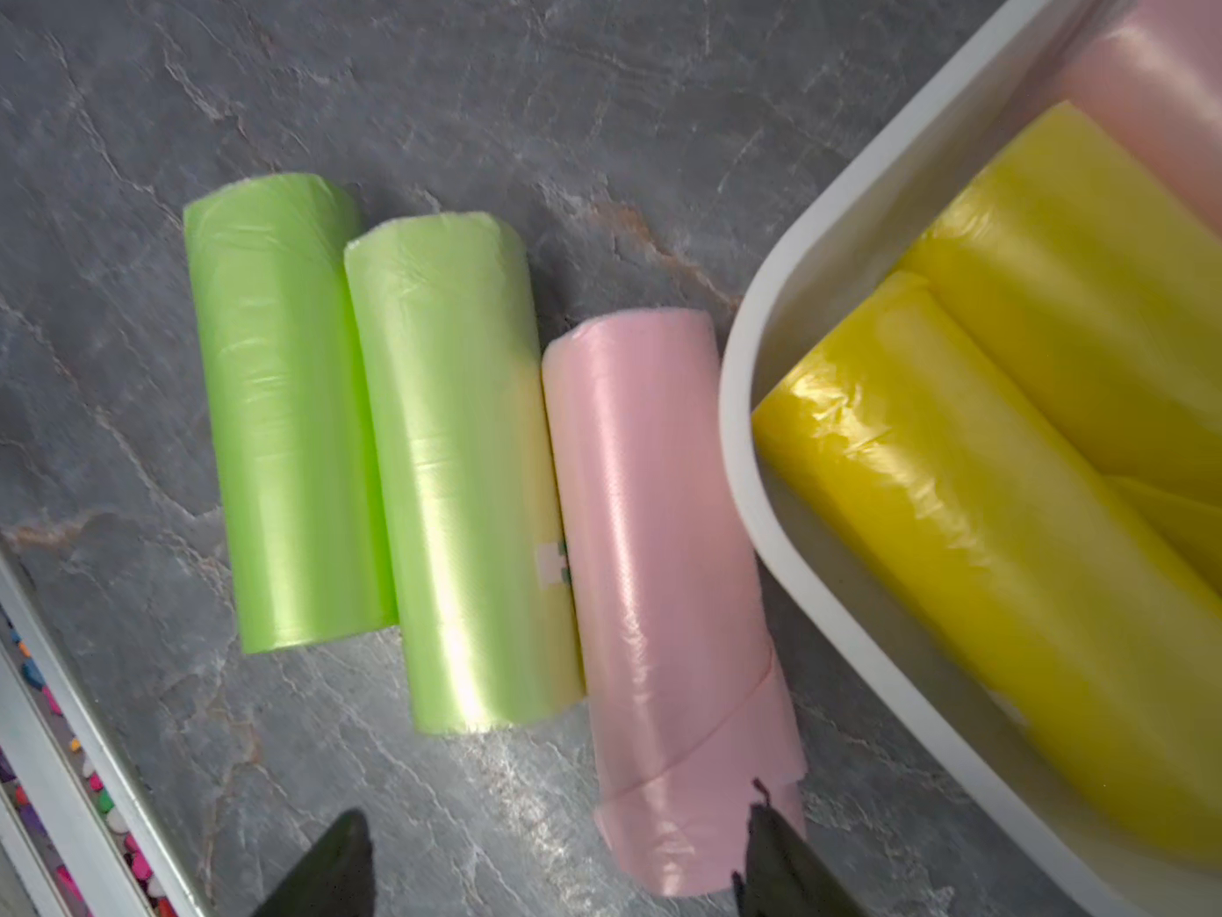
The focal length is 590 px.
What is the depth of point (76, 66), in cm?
22.6
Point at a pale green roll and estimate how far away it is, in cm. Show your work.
Location: (439, 279)
Edges: (429, 216), (505, 724)
Size in pixels = sqrt((505 - 429)^2 + (724 - 216)^2) = 514 px
Physical size: about 12.3 cm
Depth = focal length * physical size / size in pixels = 590 * 12.3 / 514 = 14.1 cm
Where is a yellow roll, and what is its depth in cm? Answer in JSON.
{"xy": [1165, 708], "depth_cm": 11.7}
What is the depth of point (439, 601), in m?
0.15
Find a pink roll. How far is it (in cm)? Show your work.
Location: (691, 708)
Edges: (577, 613), (760, 591)
Size in pixels = sqrt((760 - 577)^2 + (613 - 591)^2) = 184 px
Physical size: about 4.4 cm
Depth = focal length * physical size / size in pixels = 590 * 4.4 / 184 = 14.1 cm
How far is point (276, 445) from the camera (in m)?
0.16
